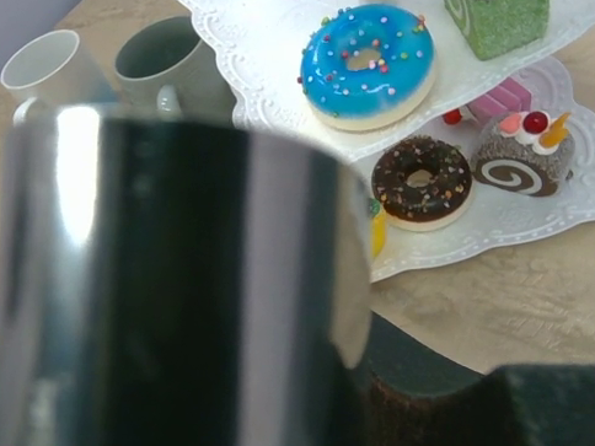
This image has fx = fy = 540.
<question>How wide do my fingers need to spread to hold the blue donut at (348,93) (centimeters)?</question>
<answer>Approximately 6.5 centimeters.</answer>
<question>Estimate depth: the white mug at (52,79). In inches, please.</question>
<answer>Approximately 19.3 inches.</answer>
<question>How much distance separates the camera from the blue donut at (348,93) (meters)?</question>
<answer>Approximately 0.245 meters.</answer>
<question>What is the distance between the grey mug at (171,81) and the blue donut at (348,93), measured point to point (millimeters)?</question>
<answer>Approximately 229 millimeters.</answer>
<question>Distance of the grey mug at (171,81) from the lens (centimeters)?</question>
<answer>Approximately 43.7 centimeters.</answer>
